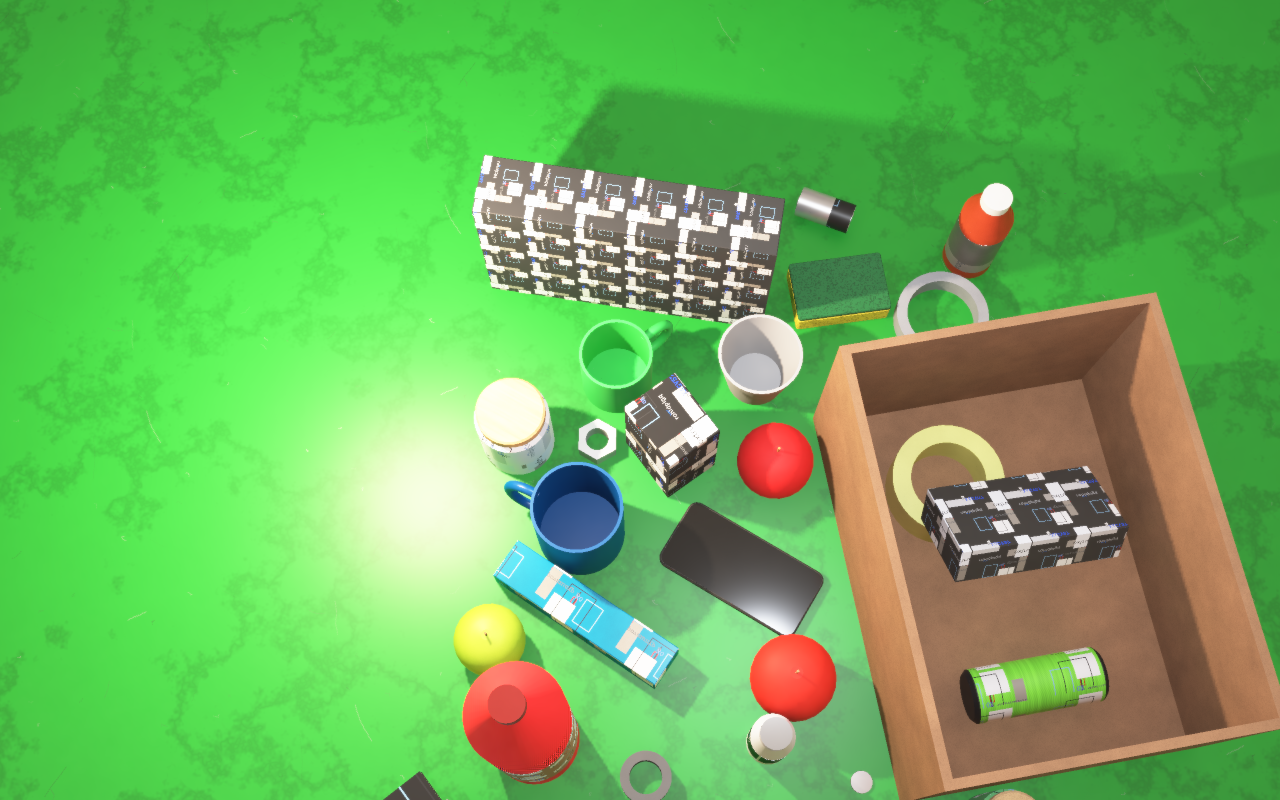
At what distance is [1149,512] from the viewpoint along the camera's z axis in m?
1.407

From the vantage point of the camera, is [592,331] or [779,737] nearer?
[779,737]

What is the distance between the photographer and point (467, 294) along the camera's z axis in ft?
5.134

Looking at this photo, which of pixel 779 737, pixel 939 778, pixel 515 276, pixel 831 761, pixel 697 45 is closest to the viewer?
pixel 939 778

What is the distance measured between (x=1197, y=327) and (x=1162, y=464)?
262 millimetres

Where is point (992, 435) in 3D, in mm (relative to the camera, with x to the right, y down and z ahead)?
(372, 37, 1510)

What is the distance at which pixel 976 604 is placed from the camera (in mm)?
1454

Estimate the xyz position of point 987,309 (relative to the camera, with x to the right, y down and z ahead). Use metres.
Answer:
(0.372, -0.097, 1.532)

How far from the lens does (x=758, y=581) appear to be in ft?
4.779

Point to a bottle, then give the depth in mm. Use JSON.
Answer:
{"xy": [770, 739], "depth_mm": 1318}

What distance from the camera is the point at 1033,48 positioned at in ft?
5.441

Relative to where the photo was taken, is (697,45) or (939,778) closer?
(939,778)

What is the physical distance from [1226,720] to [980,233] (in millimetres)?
525

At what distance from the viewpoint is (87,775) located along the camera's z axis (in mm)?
1407

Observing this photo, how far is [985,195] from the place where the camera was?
4.725 feet

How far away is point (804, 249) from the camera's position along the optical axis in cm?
158.0

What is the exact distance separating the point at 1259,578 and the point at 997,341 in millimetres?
396

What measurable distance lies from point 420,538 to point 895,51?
0.777 metres
